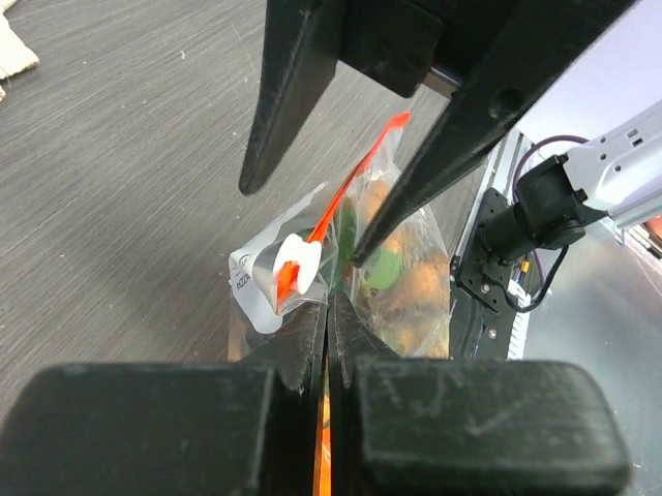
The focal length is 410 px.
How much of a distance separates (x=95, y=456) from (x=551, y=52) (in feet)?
0.41

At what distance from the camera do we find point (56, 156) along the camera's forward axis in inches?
13.23

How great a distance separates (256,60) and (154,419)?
536 mm

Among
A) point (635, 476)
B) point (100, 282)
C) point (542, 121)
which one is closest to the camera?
point (100, 282)

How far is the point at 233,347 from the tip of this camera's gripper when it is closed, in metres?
0.21

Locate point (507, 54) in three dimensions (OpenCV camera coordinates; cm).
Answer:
(4.8, -5.3, 10.9)

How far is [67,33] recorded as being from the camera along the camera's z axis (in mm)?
393

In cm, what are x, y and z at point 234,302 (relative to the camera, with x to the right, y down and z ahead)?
(-8.4, 4.6, 35.1)

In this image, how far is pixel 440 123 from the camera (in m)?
0.13

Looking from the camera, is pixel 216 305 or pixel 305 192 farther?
pixel 305 192

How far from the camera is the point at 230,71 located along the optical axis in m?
0.47

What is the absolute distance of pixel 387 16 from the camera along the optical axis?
0.15 m

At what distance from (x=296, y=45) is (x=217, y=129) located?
12.63 inches

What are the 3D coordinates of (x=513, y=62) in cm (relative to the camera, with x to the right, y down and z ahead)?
(5.0, -5.1, 11.0)

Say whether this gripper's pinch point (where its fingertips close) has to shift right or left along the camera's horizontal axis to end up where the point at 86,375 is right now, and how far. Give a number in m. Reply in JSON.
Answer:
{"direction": "left", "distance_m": 0.018}

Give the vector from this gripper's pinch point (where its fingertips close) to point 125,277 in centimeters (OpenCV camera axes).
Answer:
(-16.1, 0.5, 17.1)

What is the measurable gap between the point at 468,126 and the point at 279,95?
0.06 m

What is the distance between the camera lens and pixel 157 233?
34.8 centimetres

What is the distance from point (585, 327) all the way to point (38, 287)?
643 mm

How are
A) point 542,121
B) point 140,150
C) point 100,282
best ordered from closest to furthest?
1. point 100,282
2. point 140,150
3. point 542,121

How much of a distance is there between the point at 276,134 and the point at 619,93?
713mm

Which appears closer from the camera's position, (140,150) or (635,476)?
(140,150)

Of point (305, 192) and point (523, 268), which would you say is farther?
point (523, 268)

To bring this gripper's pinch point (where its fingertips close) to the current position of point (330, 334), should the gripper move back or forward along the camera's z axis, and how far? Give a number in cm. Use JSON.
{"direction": "back", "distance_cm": 4.9}

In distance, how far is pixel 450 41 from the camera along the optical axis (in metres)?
0.14

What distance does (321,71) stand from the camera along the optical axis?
0.519ft

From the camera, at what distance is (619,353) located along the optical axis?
22.77 inches
